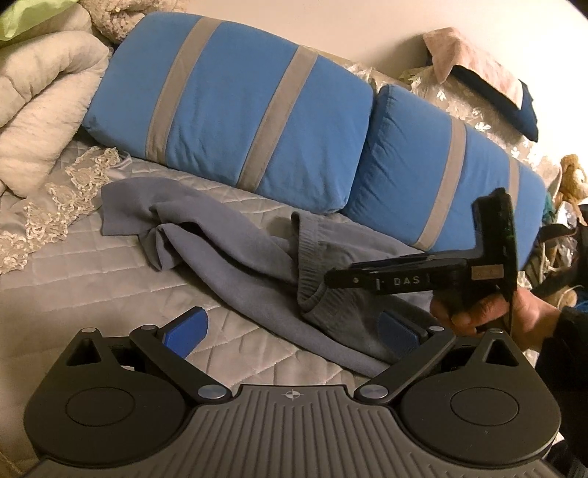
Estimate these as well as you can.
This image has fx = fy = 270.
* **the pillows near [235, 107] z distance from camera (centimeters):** 44.6
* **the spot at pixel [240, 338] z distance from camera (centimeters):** 25.8
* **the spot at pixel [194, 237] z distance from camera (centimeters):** 29.5
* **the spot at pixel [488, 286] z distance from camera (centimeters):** 19.7
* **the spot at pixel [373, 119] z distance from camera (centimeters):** 52.5
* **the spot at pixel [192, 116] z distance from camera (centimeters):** 43.7
